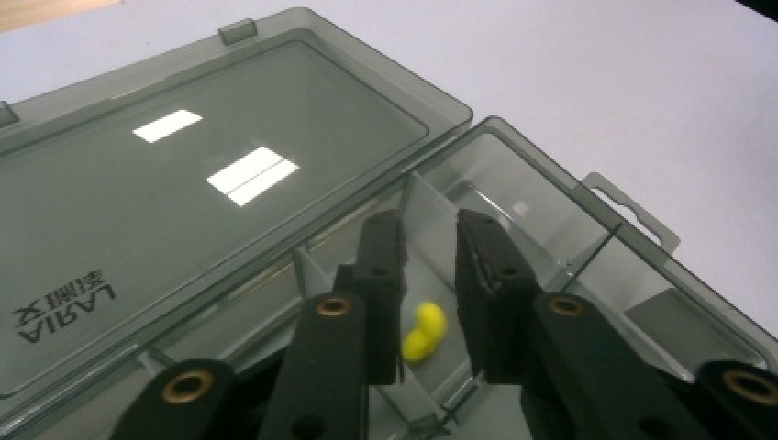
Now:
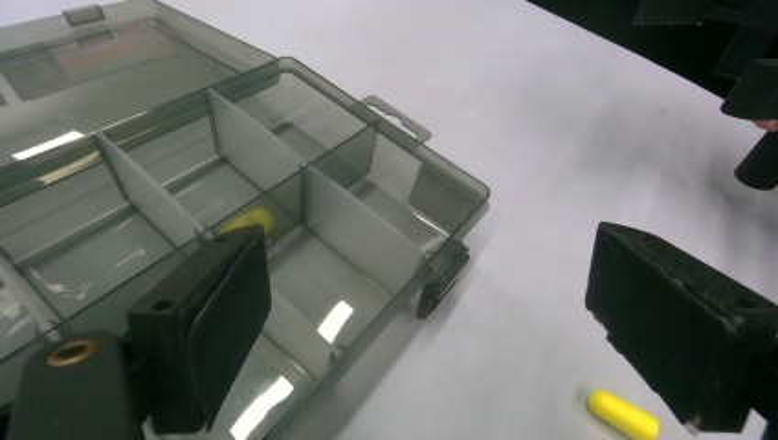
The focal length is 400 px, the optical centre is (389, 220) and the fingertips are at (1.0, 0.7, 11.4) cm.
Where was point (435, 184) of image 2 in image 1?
[687, 314]
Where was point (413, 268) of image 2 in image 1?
out of view
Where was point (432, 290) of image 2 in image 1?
out of view
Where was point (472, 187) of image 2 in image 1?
[760, 343]
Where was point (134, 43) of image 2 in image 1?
[288, 65]
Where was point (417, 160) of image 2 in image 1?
[666, 281]
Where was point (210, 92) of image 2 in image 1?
[414, 176]
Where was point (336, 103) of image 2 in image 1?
[556, 186]
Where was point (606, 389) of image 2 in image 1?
out of view
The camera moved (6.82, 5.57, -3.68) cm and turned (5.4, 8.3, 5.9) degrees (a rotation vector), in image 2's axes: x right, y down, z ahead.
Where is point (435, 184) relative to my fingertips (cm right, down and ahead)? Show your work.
In image 1: (687, 314)
Lens distortion: small
With the camera's turn undone = (687, 314) rotated by (-5.4, -8.3, -5.9) degrees = (620, 318)
Disparity in x = 620 - 435 = 185 px
Pixels from centre = 620 - 389 = 231 px
Depth = (focal length × move right - pixels from centre × move ahead) / disparity = (400 × 6.82 - 231 × (-3.68)) / 185 = (2728 - (-850.08)) / 185 = 3578.08 / 185 = 19.3 cm
Right of the camera = (x - centre x) × depth / focal length = (435 - 389) × 19.3 / 400 = 2.2 cm
Down from the camera = (y - centre y) × depth / focal length = (184 - 220) × 19.3 / 400 = -1.7 cm
From the fingertips = (right, down, depth) - fingertips = (2.2, -1.7, 19.3) - (1.0, 0.7, 11.4) = (1.2, -2.4, 7.9) cm
Between the fingers? no
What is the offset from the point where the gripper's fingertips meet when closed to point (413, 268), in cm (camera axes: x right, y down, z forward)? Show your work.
In image 1: out of view, so can't triangulate
Estimated depth ≈ 15.5 cm
Right of the camera = (x - centre x) × depth / focal length = (413 - 389) × 15.5 / 400 = 0.9 cm
Down from the camera = (y - centre y) × depth / focal length = (268 - 220) × 15.5 / 400 = 1.9 cm
From the fingertips = (right, down, depth) - fingertips = (0.9, 1.9, 15.5) - (1.0, 0.7, 11.4) = (-0.1, 1.2, 4.1) cm
Between the fingers? no
